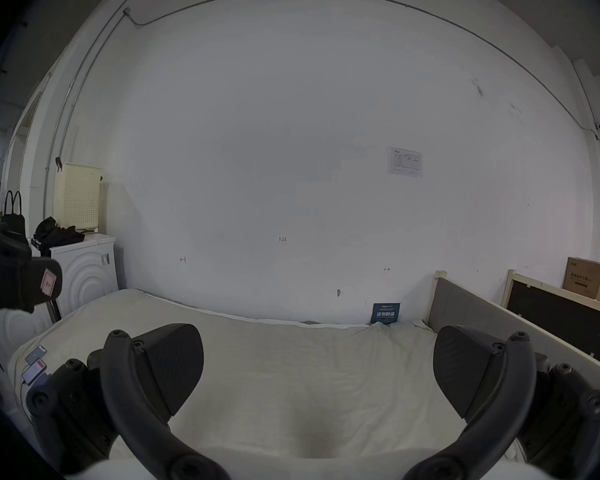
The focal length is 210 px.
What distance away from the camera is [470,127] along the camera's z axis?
0.960m

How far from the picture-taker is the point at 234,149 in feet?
3.556

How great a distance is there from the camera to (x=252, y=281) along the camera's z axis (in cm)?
117.5

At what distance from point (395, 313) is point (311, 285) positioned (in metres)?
0.564

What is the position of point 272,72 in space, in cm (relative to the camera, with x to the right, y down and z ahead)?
(-19.7, -104.3, 100.4)

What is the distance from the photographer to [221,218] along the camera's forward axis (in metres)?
1.139

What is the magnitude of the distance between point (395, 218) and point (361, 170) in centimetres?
33.5

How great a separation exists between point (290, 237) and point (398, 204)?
64.4cm

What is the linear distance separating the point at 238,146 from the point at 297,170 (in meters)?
0.379

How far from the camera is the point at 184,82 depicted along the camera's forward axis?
1.032 m

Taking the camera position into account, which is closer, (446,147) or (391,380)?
(391,380)

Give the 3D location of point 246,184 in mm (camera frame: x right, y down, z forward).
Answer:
(-302, -306, 1107)

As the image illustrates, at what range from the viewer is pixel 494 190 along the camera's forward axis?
1.005 metres

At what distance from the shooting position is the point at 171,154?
43.58 inches

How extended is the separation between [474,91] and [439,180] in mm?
930

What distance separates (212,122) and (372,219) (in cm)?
112.8

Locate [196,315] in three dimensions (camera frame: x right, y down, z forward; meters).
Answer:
(-0.585, 0.426, 1.027)

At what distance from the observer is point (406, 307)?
45.08 inches

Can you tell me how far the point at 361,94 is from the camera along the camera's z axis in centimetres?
99.6

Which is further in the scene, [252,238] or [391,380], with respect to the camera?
[252,238]
